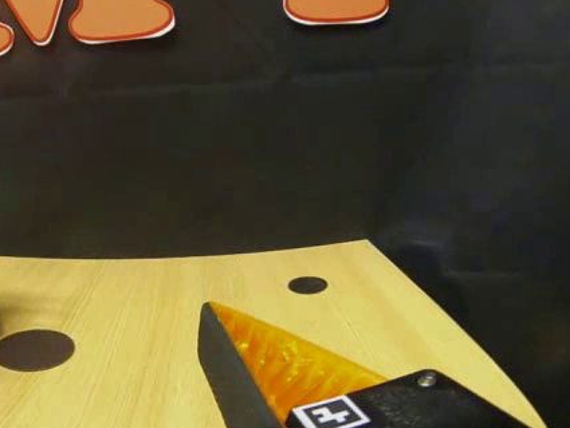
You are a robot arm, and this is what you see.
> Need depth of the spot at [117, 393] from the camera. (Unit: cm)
I'd estimate 33.8 cm.
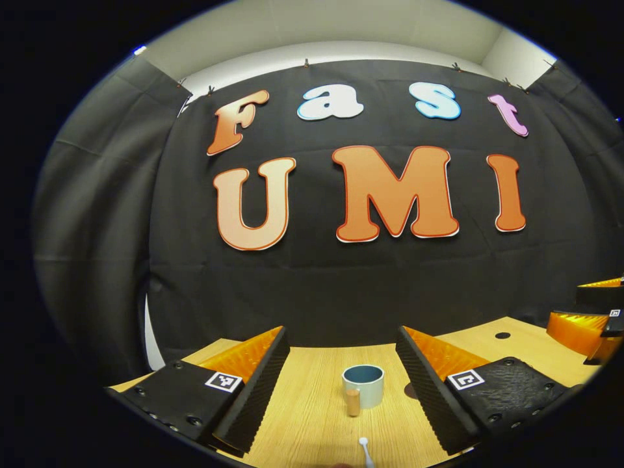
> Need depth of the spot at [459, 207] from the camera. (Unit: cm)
I'd estimate 51.9 cm.
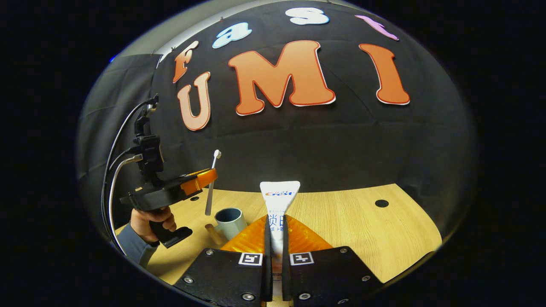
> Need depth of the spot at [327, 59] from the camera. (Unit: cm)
I'd estimate 31.3 cm.
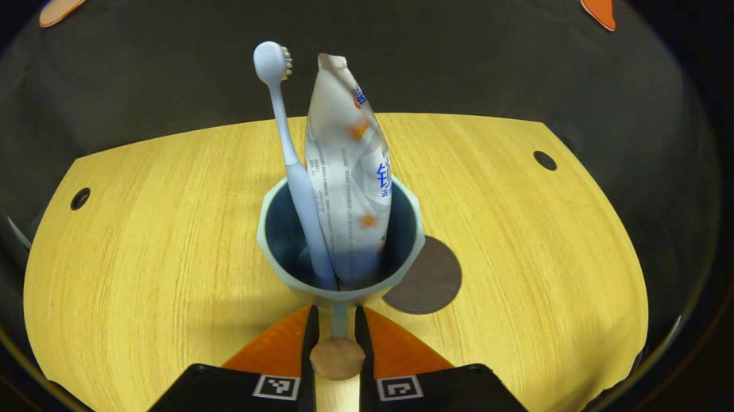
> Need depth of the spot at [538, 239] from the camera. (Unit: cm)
I'd estimate 30.2 cm.
